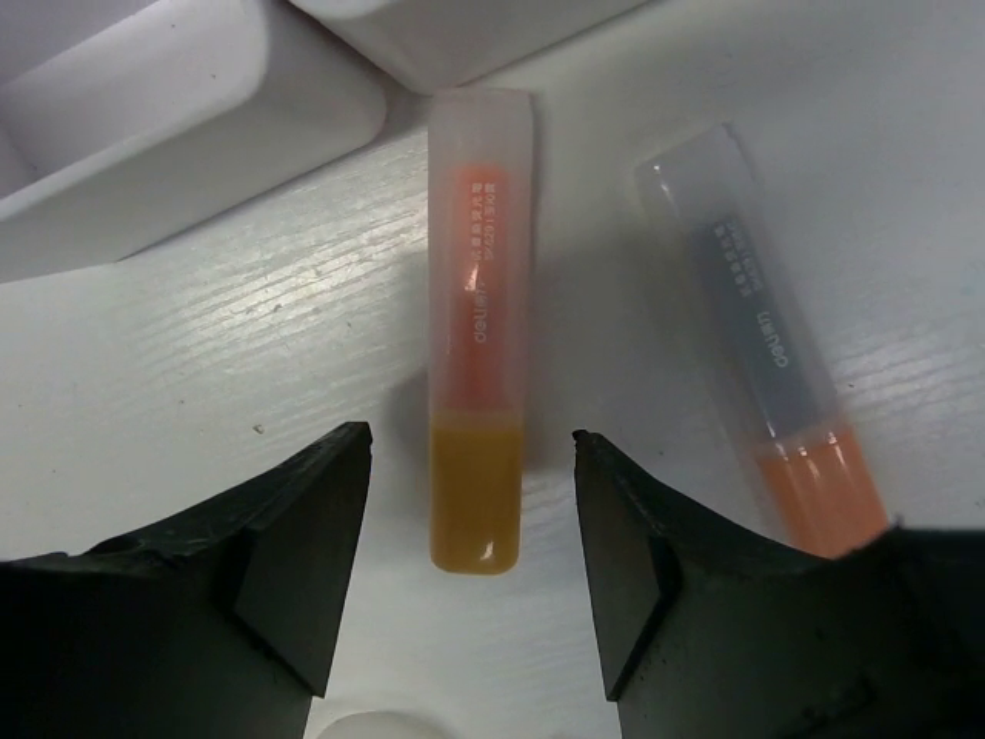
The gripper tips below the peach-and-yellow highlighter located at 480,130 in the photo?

Yes.

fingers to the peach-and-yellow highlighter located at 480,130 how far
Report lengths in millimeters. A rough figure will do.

~72 mm.

